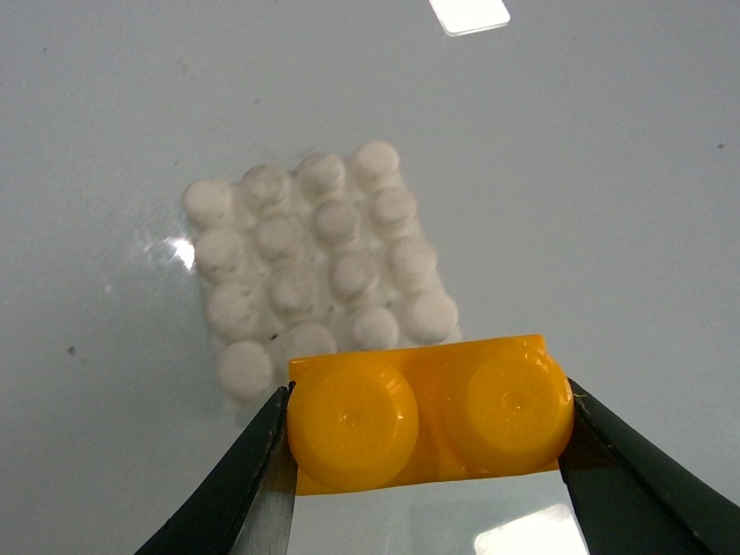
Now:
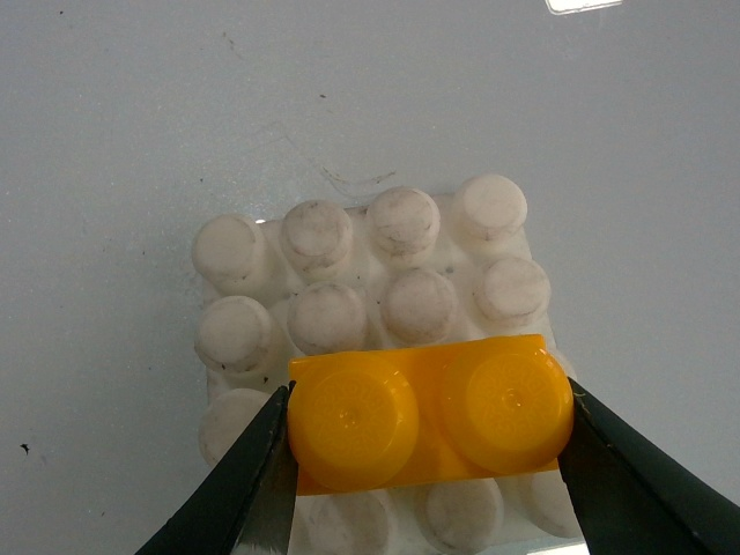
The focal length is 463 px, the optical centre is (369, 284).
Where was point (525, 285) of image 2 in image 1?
[400, 203]
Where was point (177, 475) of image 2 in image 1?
[183, 357]
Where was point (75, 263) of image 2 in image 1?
[86, 227]
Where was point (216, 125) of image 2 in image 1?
[182, 124]
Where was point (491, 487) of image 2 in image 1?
[386, 311]
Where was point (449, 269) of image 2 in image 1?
[353, 200]
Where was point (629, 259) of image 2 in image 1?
[471, 192]
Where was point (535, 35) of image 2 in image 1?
[403, 53]
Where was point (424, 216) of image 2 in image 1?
[335, 168]
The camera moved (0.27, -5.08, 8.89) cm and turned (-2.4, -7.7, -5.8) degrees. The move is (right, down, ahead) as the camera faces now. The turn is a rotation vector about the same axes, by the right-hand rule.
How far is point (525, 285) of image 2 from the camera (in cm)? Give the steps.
Match in image 1: (400, 203)
Lens distortion: small
With the camera's turn undone = (400, 203) rotated by (2.4, 7.7, 5.8) degrees = (473, 188)
Parallax in y = 188 − 285 = -97 px
Pixels from centre = 188 − 284 = -96 px
Depth = (focal length × move down − pixels from centre × move ahead) ÷ parallax = (463 × (-5.08) − (-96) × 8.89) ÷ (-97) = (-2352.04 − (-853.44)) ÷ (-97) = -1498.6 ÷ (-97) = 15.4 cm
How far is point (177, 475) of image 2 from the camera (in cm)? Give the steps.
Match in image 1: (183, 357)
Lens distortion: small
With the camera's turn undone = (183, 357) rotated by (2.4, 7.7, 5.8) degrees = (248, 319)
Parallax in y = 319 − 475 = -156 px
Pixels from centre = 319 − 284 = 35 px
Depth = (focal length × move down − pixels from centre × move ahead) ÷ parallax = (463 × (-5.08) − 35 × 8.89) ÷ (-156) = (-2352.04 − 311.15) ÷ (-156) = -2663.19 ÷ (-156) = 17.1 cm
